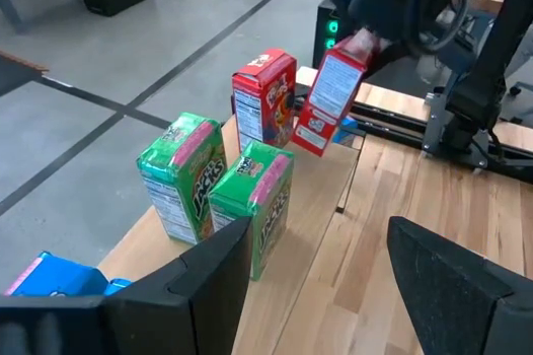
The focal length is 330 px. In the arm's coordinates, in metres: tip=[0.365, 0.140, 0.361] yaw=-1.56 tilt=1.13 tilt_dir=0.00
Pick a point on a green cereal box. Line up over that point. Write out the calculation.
Green cereal box: pixel (181, 162)
Spot straight below the gripper: below the image
Error right in the image ≈ -0.101 m
Error up in the image ≈ 0.131 m
Image right, in the arm's axes = (cos(yaw), sin(yaw)) = (cos(-1.56), sin(-1.56)) = (0.011, -1.000)
Image up, in the arm's axes = (-sin(yaw), cos(yaw)) = (1.000, 0.011)
Move = error right · image right + error up · image up = -0.101 · (0.011, -1.000) + 0.131 · (1.000, 0.011) = (0.130, 0.102) m
Goal = tip + move = (0.365, 0.140) + (0.130, 0.102) = (0.495, 0.242) m
Distance to move = √(0.130² + 0.102²) = 0.165 m
Lined up before the move (within 0.02 m)? 0.165 ≥ 0.02, so no
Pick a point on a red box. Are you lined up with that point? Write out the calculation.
Red box: pixel (336, 84)
Spot straight below the gripper: below the image
Error right in the image ≈ 0.032 m
Error up in the image ≈ 0.229 m
Image right, in the arm's axes = (cos(yaw), sin(yaw)) = (cos(-1.56), sin(-1.56)) = (0.011, -1.000)
Image up, in the arm's axes = (-sin(yaw), cos(yaw)) = (1.000, 0.011)
Move = error right · image right + error up · image up = 0.032 · (0.011, -1.000) + 0.229 · (1.000, 0.011) = (0.229, -0.029) m
Goal = tip + move = (0.365, 0.140) + (0.229, -0.029) = (0.594, 0.111) m
Distance to move = √(0.229² + (-0.029)²) = 0.231 m
Lined up (within 0.02 m)? 0.231 ≥ 0.02, so no
